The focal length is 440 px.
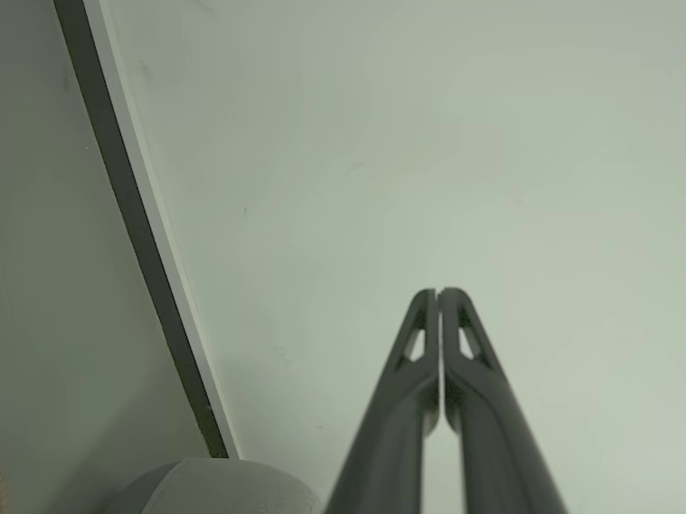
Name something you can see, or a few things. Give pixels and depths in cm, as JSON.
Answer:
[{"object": "seat", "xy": [202, 509], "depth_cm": 62.9}]

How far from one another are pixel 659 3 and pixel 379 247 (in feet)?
1.579

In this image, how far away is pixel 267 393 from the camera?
2.898ft

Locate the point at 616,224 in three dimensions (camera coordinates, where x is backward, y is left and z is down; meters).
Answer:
(-0.585, -0.399, -0.049)

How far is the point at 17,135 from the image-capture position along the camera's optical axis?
0.577m

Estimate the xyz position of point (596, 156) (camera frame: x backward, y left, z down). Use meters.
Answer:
(-0.550, -0.344, -0.139)

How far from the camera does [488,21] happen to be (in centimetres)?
51.1

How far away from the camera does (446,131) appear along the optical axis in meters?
0.582

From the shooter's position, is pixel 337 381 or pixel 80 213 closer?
pixel 80 213

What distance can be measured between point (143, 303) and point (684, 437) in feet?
3.374

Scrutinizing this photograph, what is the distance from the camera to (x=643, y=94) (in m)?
0.501

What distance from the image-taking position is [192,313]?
0.811m

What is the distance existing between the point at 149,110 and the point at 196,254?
0.222 meters

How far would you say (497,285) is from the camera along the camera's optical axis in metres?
0.674

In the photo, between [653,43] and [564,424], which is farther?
[564,424]

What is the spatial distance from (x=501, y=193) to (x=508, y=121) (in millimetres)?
101

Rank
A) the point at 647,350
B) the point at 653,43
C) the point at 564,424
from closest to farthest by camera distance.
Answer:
the point at 653,43 < the point at 647,350 < the point at 564,424

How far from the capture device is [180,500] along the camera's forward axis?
0.644 m
